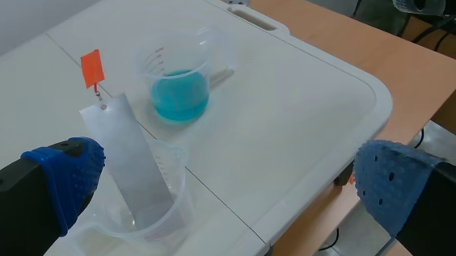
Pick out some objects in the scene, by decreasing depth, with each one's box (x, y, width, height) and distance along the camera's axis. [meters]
1. clear plastic measuring cup: [137, 27, 99, 94]; 0.449 m
2. blue liquid: [151, 70, 58, 51]; 0.399 m
3. orange tag: [81, 49, 24, 39]; 0.294 m

